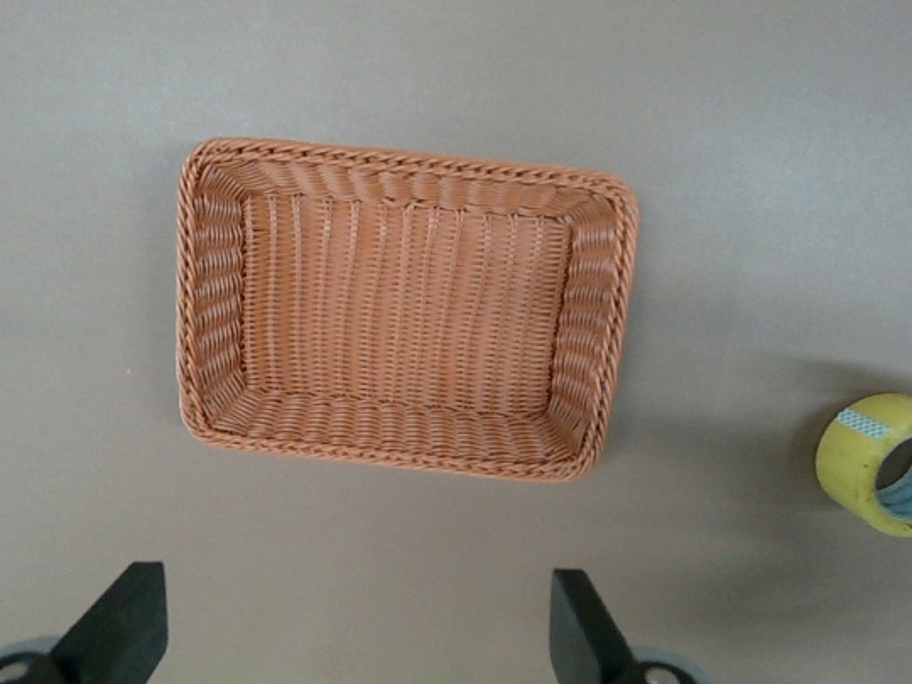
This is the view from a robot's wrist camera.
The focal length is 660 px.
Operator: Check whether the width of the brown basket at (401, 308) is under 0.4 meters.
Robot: Yes
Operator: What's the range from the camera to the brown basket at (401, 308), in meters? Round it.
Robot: About 0.57 meters
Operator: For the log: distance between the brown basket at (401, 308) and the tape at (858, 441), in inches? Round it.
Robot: About 16 inches
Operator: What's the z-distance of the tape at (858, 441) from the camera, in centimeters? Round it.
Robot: About 54 centimeters
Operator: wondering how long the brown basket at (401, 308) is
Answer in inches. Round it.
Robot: About 14 inches
